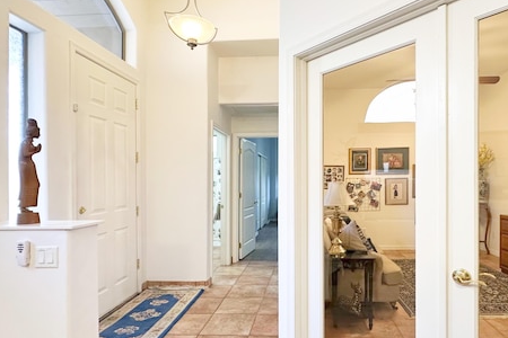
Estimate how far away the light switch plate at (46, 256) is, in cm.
184.6
